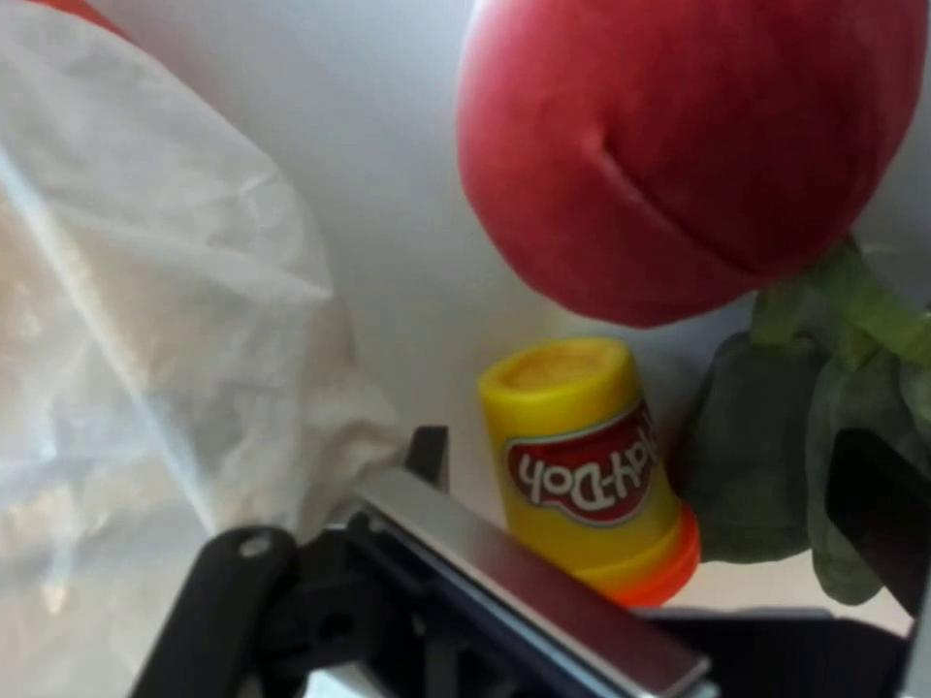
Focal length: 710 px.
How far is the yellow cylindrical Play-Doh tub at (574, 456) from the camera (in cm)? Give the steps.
Physical span ≈ 3.8 cm
Edge pixels: (504, 511), (656, 452)
Span in pixels = sqrt((656 - 504)^2 + (511 - 452)^2) = 163 px
Depth = focal length * physical span / span in pixels = 710 * 3.8 / 163 = 16.6 cm
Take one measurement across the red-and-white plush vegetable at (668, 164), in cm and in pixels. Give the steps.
Physical span ≈ 6.9 cm
Edge pixels: (459, 164), (888, 164)
Span in pixels = 888 - 459 = 429 px
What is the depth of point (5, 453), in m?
0.153
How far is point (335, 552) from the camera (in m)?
0.110
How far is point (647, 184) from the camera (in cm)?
10.3
